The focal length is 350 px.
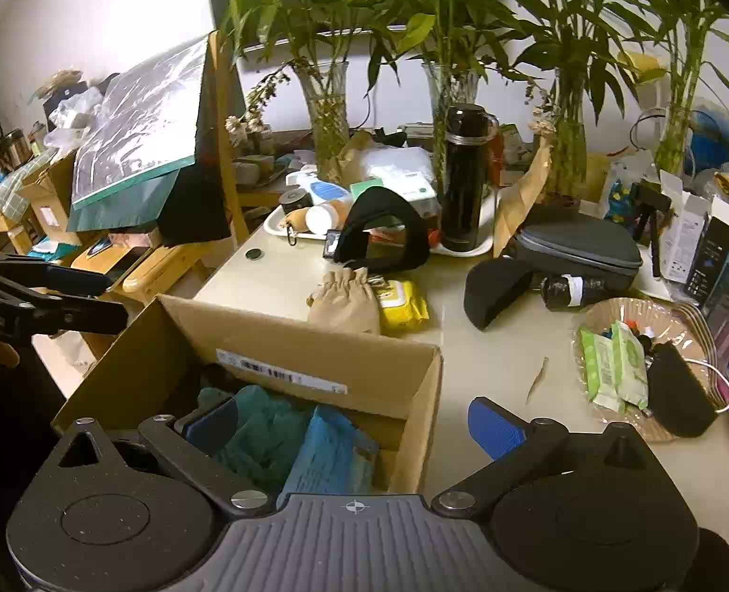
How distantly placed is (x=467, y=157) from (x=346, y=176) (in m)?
0.27

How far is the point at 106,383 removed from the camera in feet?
0.78

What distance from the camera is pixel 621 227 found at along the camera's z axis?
1.582 ft

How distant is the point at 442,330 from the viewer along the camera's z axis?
1.511 feet

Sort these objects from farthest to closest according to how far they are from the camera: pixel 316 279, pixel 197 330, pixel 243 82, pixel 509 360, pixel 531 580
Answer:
pixel 243 82 → pixel 316 279 → pixel 509 360 → pixel 197 330 → pixel 531 580

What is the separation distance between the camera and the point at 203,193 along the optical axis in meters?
0.78

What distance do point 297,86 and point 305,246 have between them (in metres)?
0.89

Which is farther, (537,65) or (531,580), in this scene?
(537,65)

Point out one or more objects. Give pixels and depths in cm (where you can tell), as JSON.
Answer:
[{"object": "yellow wipes pack", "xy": [404, 305], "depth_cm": 44.5}, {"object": "blue cloth", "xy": [331, 453], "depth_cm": 26.5}, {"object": "tan drawstring pouch", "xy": [347, 300], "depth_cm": 44.4}, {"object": "black pouch", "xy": [680, 397]}, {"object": "woven basket", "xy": [595, 316], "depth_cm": 41.7}, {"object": "cardboard box", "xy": [312, 344], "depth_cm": 26.1}]

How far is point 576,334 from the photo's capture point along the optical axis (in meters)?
0.40

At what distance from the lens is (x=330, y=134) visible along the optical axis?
0.69 metres

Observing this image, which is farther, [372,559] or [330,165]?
[330,165]

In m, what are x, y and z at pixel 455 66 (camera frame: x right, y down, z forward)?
(0.153, -0.384, 0.487)

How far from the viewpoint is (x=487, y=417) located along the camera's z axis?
111mm

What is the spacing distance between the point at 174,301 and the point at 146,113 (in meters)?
0.75

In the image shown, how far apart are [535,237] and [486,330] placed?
0.16 metres

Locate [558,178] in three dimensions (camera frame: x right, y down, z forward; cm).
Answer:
(36.9, -22.6, 57.5)

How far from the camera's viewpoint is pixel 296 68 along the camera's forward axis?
544mm
